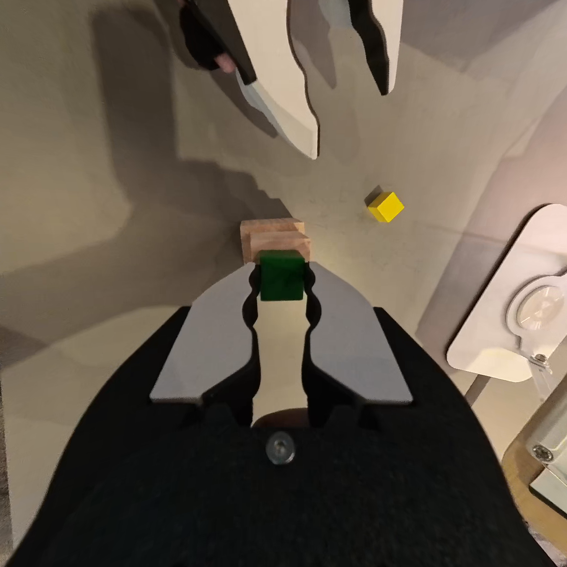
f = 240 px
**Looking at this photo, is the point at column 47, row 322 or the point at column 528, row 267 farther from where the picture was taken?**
Looks like the point at column 528, row 267.

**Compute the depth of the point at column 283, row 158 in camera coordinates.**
It's roughly 0.217 m from the lens.

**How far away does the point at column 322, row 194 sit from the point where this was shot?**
I'd say 0.232 m.

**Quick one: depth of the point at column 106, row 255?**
Somewhere near 0.224 m.

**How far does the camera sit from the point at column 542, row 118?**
Depth: 0.235 m.

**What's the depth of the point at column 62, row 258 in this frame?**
Looks like 0.219 m.

